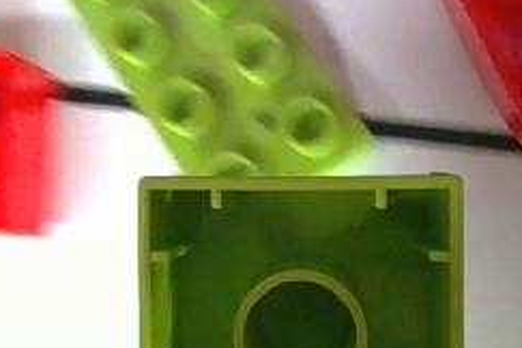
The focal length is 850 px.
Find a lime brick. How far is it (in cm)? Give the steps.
Location: (226, 78)
Edge pixels: (142, 109), (280, 10)
Apparent span = √((280 − 142)² + (109 − 10)²) = 170 px
True span ≈ 3.0 cm
Depth = focal length × true span / apparent span = 850 × 3.0 / 170 = 15.0 cm
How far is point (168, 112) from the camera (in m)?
0.151
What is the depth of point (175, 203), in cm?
9.2
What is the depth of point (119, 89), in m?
0.166
